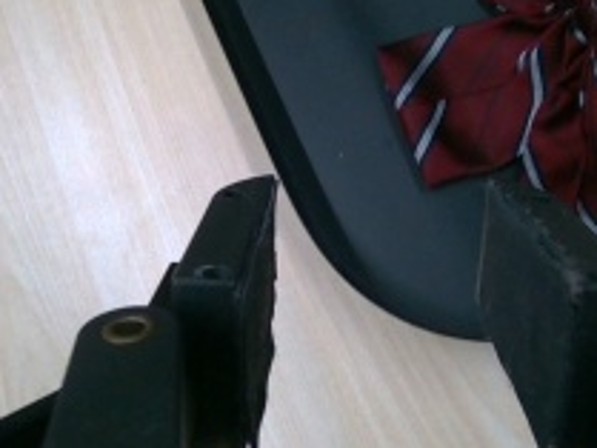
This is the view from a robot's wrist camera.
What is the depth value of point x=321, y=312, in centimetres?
~24.9 cm
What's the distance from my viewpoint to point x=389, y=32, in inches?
~10.2 in
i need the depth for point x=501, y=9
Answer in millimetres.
~249 mm
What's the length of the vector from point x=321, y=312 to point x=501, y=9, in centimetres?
~14.4 cm
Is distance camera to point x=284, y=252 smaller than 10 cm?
No
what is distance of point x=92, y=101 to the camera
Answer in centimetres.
~27.9 cm
